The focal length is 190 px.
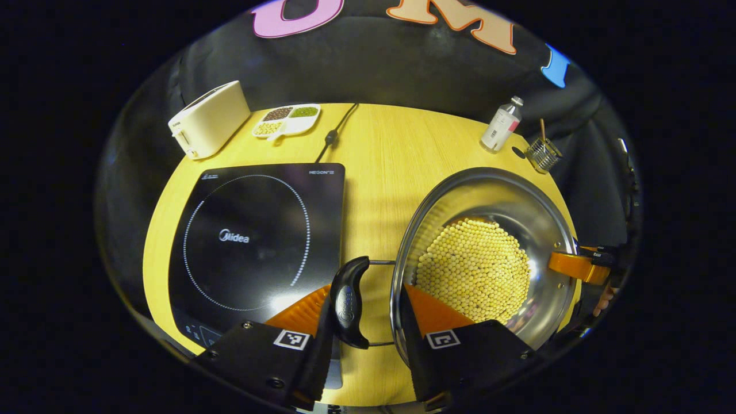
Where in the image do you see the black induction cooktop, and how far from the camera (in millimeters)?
(247, 235), 176 millimeters

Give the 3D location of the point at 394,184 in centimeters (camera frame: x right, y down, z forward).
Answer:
(4.0, -4.5, 28.2)

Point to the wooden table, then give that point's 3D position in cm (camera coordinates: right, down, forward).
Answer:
[374, 161], at (1.0, -9.5, 30.7)

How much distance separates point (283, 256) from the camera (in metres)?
0.169

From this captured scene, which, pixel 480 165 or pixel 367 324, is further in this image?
pixel 480 165

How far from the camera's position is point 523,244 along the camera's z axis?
18.9 centimetres

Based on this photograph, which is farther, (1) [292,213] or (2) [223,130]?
(2) [223,130]

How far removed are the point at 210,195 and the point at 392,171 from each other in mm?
297

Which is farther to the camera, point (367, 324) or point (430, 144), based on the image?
point (430, 144)

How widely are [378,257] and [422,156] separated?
22.8cm

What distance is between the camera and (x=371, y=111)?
0.403m

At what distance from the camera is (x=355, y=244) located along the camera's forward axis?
0.228 m

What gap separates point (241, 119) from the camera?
35.3 cm

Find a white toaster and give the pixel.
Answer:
[209,118]

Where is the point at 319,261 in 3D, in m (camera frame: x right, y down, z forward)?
(-0.049, 0.058, 0.171)

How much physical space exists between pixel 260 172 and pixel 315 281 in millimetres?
184

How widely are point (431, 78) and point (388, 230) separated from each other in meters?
0.445

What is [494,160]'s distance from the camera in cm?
33.9

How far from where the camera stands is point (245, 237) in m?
0.174

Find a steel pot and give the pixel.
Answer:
(517, 202)

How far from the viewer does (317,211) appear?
0.201 m
